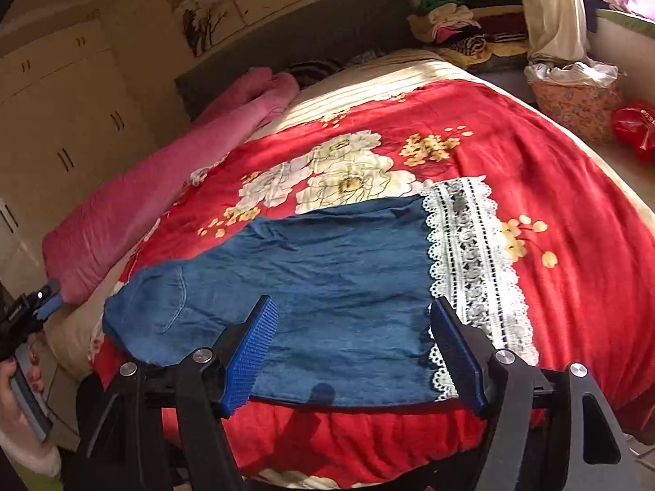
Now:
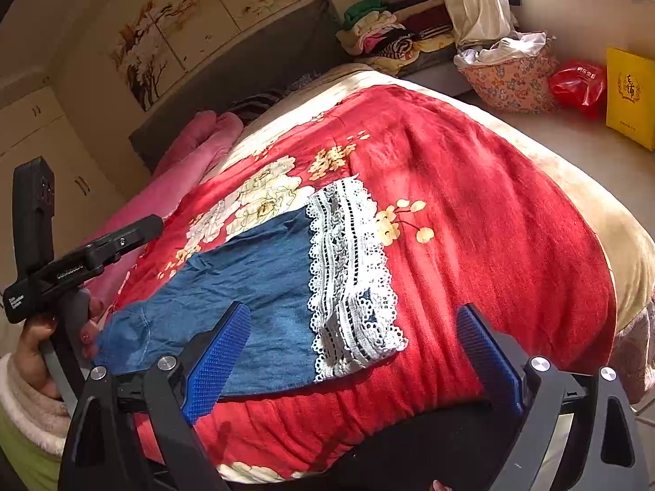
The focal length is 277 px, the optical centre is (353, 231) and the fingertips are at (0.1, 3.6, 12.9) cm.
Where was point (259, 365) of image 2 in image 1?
[360, 374]
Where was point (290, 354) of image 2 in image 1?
[405, 367]
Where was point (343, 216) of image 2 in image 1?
[471, 219]
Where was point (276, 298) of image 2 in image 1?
[387, 298]
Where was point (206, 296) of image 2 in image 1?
[277, 274]
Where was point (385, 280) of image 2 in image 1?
[522, 301]
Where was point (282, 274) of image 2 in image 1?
[390, 270]
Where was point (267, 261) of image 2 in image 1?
[367, 249]
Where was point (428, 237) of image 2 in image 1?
[553, 263]
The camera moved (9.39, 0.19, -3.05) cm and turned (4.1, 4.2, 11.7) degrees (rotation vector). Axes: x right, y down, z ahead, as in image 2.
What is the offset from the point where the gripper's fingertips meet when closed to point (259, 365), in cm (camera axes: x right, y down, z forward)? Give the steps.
In image 1: (360, 374)
Lens distortion: too large to triangulate
Depth ≈ 20.2 cm
Right of the camera ≈ -7.9 cm
Down from the camera ≈ 11.2 cm
From the fingertips = (right, down, depth) - fingertips = (-7.9, 11.2, 20.2) - (0.1, 3.6, 12.9) = (-8.0, 7.6, 7.3) cm
Would closing now pinch that exact spot? no
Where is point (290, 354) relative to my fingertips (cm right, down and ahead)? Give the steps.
In image 1: (405, 367)
Lens distortion: too large to triangulate
Depth ≈ 19.8 cm
Right of the camera ≈ -4.9 cm
Down from the camera ≈ 9.7 cm
From the fingertips = (right, down, depth) - fingertips = (-4.9, 9.7, 19.8) - (0.1, 3.6, 12.9) = (-5.0, 6.1, 6.9) cm
Would closing now pinch that exact spot? no
